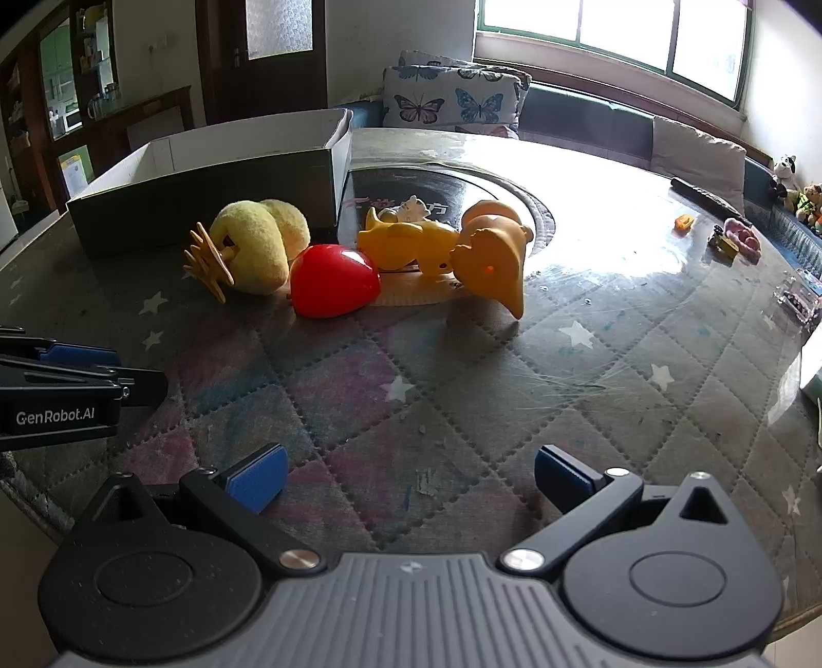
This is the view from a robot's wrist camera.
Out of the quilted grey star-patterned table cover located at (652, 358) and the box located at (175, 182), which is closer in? The quilted grey star-patterned table cover is nearer the lens.
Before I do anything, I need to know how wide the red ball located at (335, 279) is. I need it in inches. Roughly 2.1 in.
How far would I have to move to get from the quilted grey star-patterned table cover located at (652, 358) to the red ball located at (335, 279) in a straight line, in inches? I'd say 7.8 in.
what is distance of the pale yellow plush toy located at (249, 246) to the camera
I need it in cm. That's 20.7 cm.
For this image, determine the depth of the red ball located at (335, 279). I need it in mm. Looks like 212 mm.
